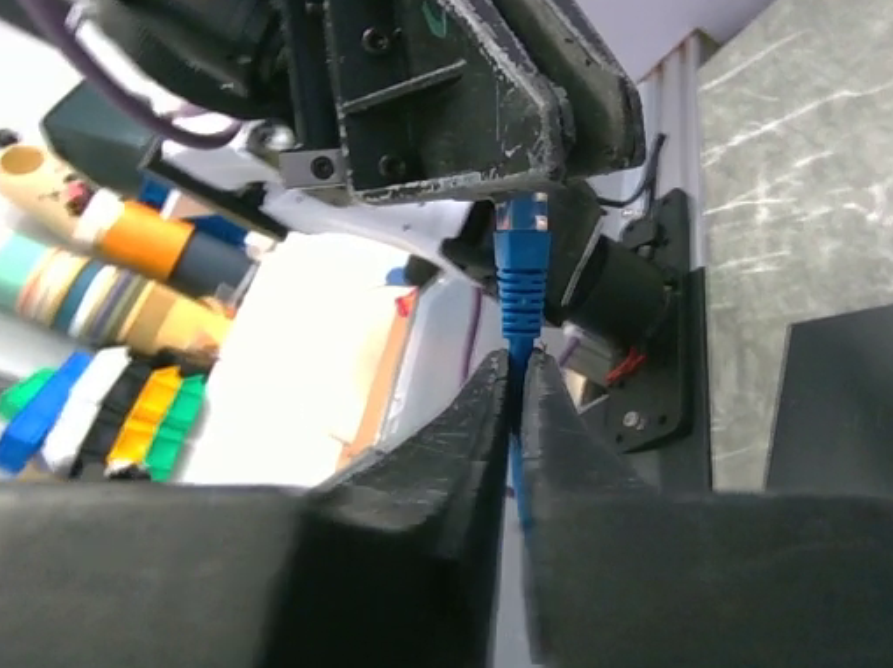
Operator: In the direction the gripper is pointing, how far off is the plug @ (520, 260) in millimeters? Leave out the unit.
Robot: 11
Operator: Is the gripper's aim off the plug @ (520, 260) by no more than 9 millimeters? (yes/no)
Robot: no
